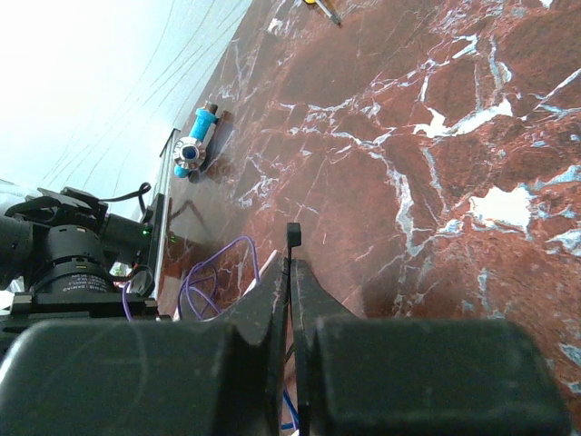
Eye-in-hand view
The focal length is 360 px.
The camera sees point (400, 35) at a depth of 7.6 in.
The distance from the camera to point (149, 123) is 28.5 in.
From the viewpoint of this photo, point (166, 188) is 23.0 in away.
